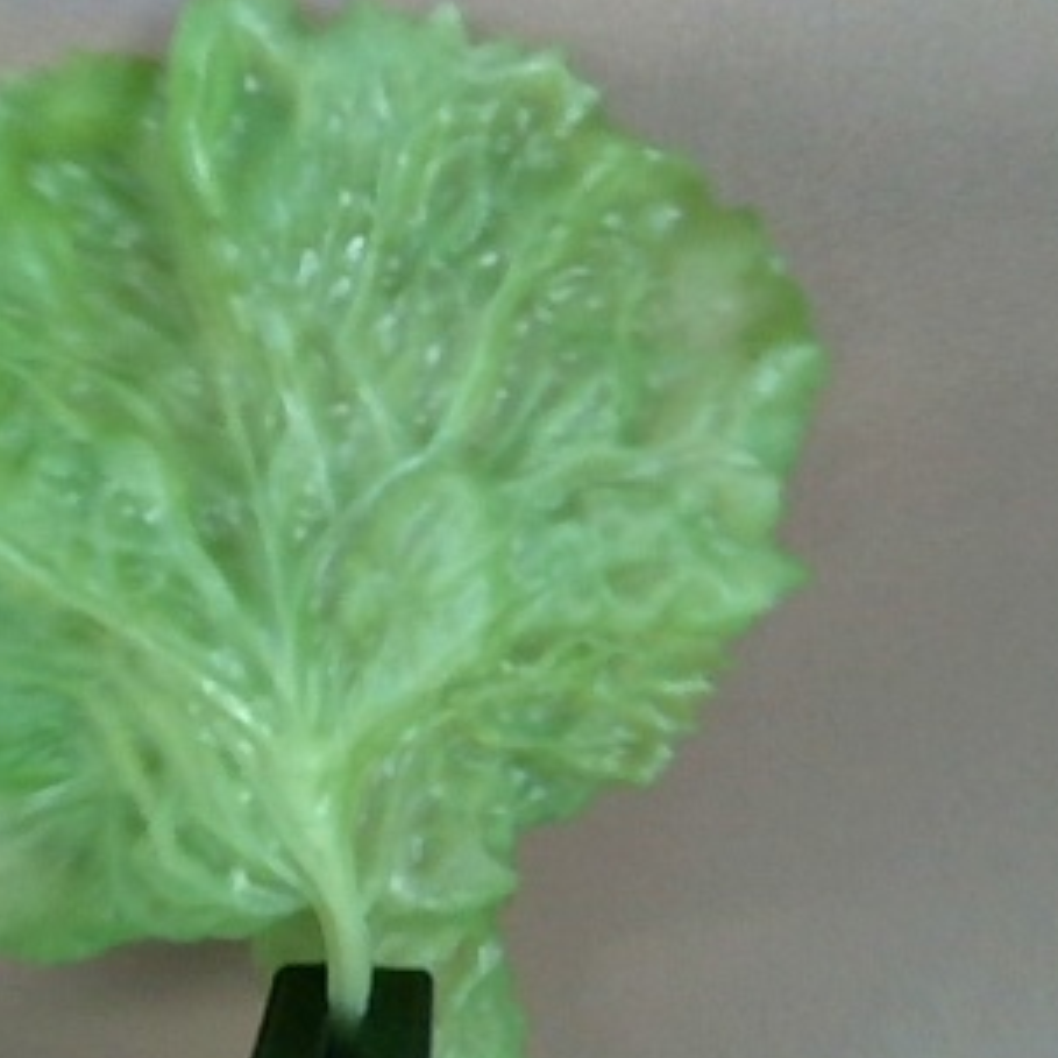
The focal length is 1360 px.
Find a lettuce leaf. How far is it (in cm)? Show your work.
Position in the image: (312, 406)
Edge pixels: (80, 955), (376, 5)
Apparent size = √((376 - 80)² + (955 - 5)²) = 995 px
Actual size ≈ 11.0 cm
Depth = focal length · actual size / apparent size = 1360 · 11.0 / 995 = 15.0 cm
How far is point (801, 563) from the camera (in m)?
0.181
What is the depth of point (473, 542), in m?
0.147
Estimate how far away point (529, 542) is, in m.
0.150
